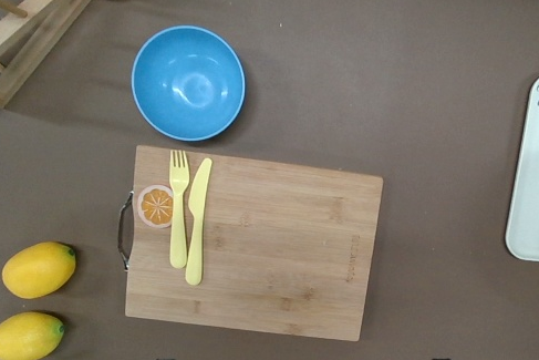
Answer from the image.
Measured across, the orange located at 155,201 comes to 4.6 cm.
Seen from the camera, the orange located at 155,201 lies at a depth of 57.2 cm.
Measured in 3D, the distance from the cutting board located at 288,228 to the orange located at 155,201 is 18.1 cm.
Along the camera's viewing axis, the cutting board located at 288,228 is 58.9 cm out.
